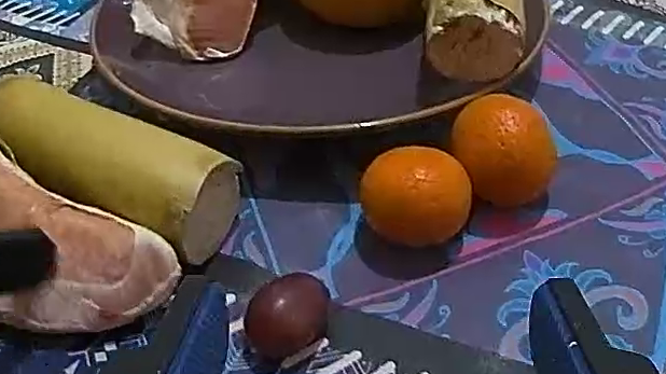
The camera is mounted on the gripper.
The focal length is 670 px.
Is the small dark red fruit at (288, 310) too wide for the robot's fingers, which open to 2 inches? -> No
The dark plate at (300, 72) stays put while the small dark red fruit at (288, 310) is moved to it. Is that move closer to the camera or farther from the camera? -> Farther
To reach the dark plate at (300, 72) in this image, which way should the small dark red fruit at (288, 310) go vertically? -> Up
